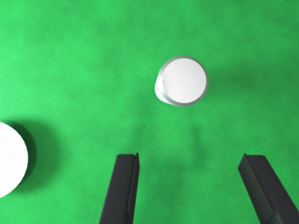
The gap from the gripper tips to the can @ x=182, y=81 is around 7.5 centimetres.
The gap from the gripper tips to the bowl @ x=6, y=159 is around 32.0 centimetres.
